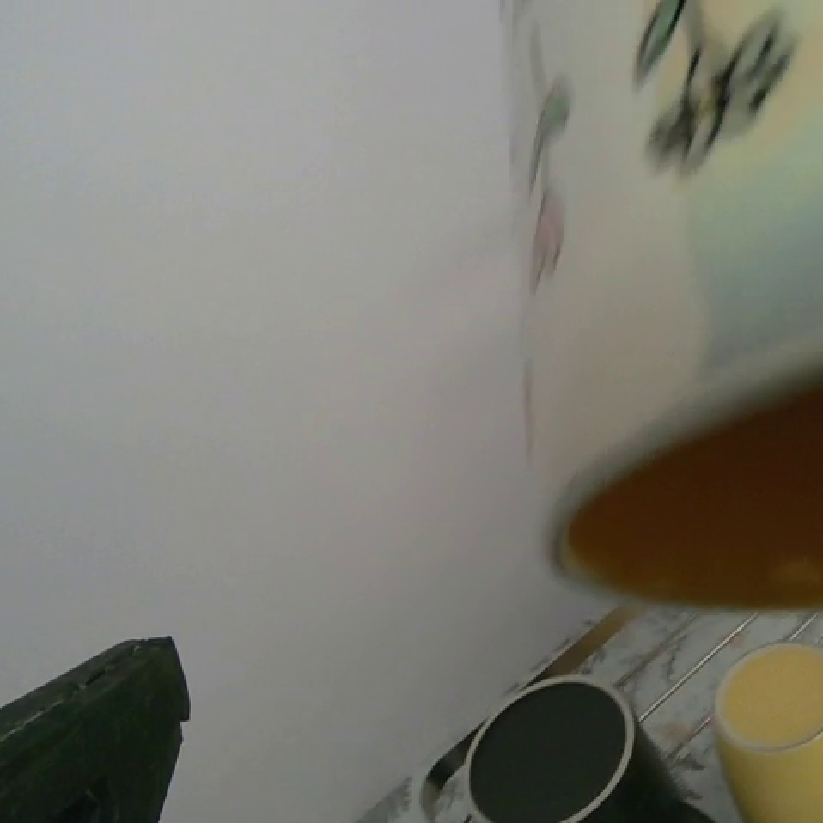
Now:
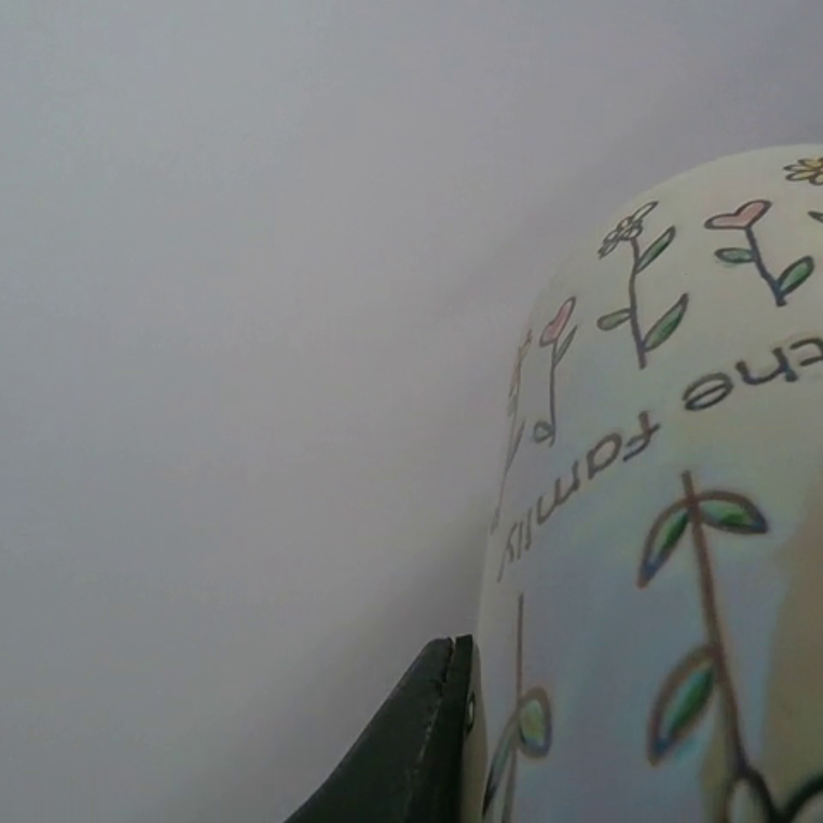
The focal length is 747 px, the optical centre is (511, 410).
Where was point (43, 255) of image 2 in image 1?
[1, 191]
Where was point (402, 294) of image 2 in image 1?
[355, 266]
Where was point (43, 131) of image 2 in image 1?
[12, 75]
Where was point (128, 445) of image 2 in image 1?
[67, 388]
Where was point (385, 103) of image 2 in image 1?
[344, 82]
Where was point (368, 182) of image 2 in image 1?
[324, 154]
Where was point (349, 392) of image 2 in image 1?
[297, 358]
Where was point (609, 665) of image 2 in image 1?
moved
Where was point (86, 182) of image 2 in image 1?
[49, 127]
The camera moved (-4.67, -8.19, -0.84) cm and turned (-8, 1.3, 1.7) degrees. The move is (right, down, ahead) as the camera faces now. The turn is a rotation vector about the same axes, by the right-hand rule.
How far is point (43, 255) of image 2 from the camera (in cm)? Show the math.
Same point in image 1: (1, 191)
Lens distortion: small
With the camera's turn undone = (1, 191) rotated by (8, -1.3, -1.7) degrees = (-60, 84)
Parallax in y = 84 - 255 = -171 px
Pixels from centre = 84 - 410 = -326 px
Depth = (focal length * move down - pixels from centre * move ahead) / parallax = (747 * (-8.19) - (-326) * (-0.84)) / (-171) = (-6117.93 - 273.84) / (-171) = -6391.77 / (-171) = 37.4 cm
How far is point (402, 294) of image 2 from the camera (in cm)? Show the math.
Same point in image 1: (355, 266)
Lens distortion: small
With the camera's turn undone = (355, 266) rotated by (8, -1.3, -1.7) degrees = (325, 158)
Parallax in y = 158 - 294 = -136 px
Pixels from centre = 158 - 410 = -252 px
Depth = (focal length * move down - pixels from centre * move ahead) / parallax = (747 * (-8.19) - (-252) * (-0.84)) / (-136) = (-6117.93 - 211.68) / (-136) = -6329.61 / (-136) = 46.5 cm
